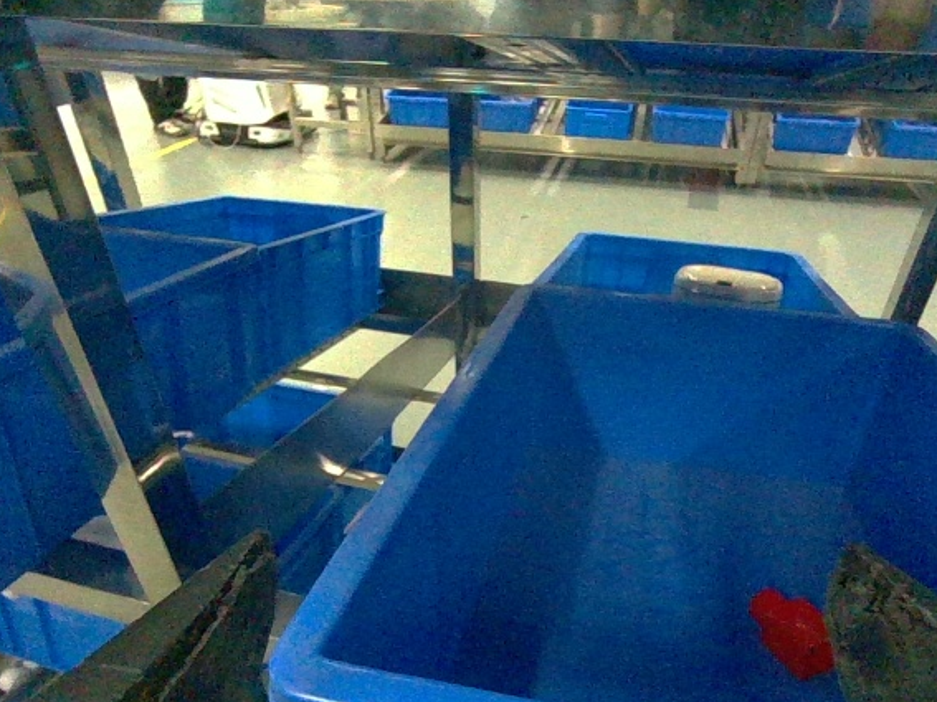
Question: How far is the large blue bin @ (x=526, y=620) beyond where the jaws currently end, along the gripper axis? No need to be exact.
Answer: 26 cm

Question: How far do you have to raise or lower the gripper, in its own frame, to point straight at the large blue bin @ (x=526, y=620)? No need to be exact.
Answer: 30 cm down

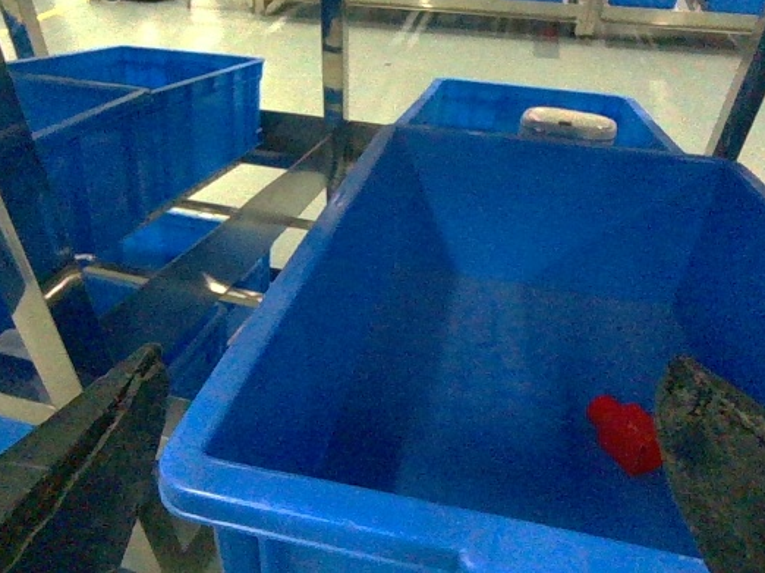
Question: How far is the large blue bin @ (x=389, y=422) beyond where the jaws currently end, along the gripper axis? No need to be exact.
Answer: 26 cm

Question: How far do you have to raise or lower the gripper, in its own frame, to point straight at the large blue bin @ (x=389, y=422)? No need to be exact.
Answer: 30 cm down

